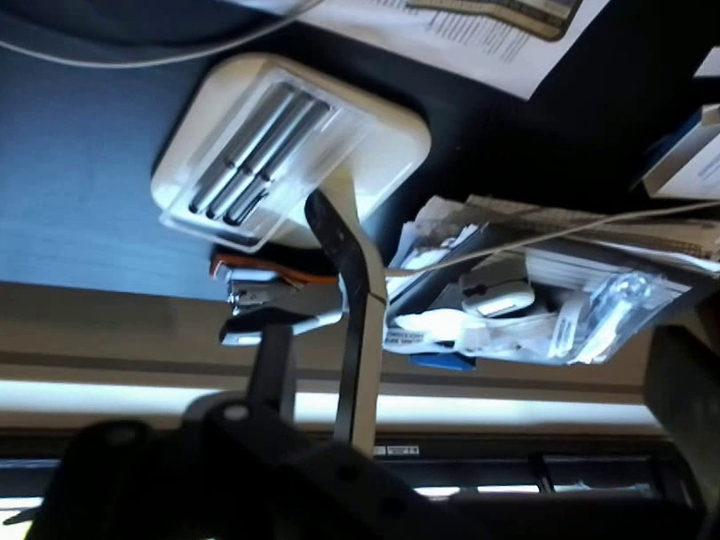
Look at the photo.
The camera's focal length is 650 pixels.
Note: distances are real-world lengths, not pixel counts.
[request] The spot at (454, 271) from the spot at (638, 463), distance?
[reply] Approximately 27.9 inches.
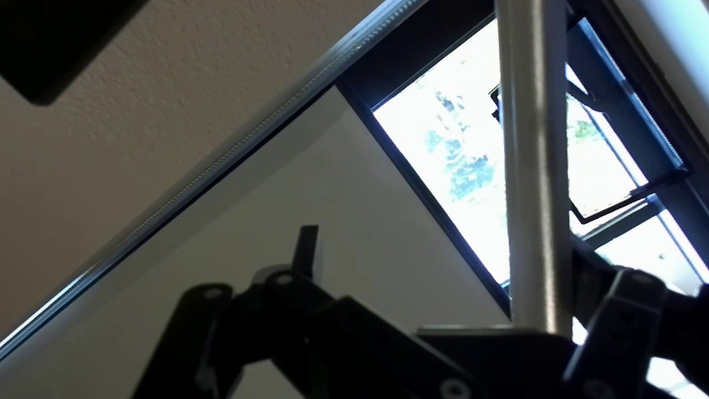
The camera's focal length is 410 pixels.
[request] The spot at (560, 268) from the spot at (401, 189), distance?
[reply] Approximately 15.9 inches.
